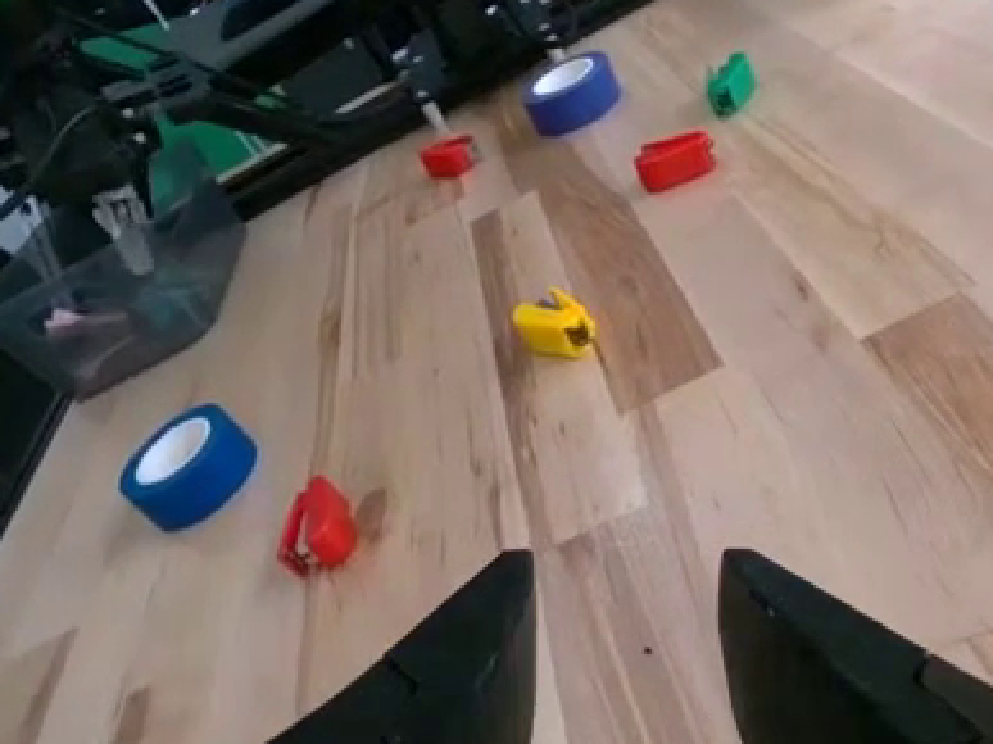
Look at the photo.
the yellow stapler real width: 30 millimeters.
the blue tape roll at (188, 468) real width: 59 millimeters.
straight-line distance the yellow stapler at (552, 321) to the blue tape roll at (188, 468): 184 millimeters.
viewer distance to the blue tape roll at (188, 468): 384 millimeters.
